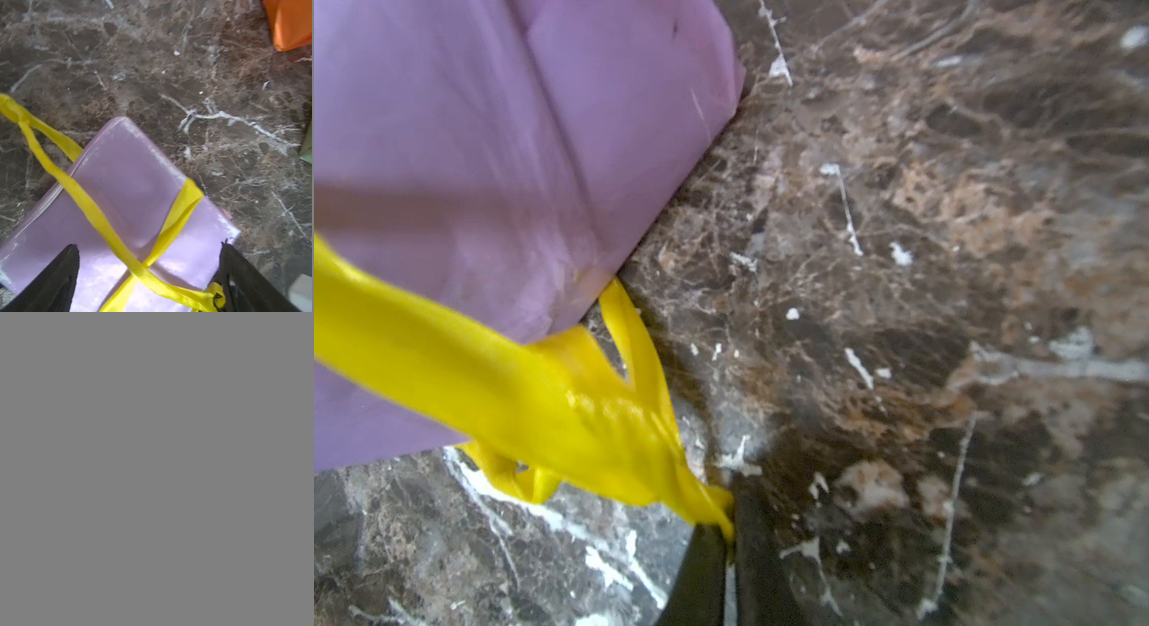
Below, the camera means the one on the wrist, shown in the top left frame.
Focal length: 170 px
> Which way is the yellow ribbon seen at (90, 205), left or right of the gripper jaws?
Should be left.
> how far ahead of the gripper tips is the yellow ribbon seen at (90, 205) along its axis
2.3 cm in the pointing direction.
